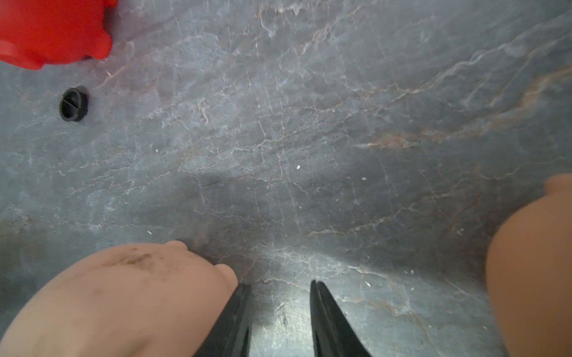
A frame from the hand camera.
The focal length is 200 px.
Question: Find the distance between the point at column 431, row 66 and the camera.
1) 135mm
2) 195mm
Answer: 1)

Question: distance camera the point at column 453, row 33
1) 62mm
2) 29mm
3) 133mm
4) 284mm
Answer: 3)

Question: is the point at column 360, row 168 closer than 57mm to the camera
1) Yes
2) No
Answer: 2)

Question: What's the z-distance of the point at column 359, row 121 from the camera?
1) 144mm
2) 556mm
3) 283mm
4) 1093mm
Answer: 1)

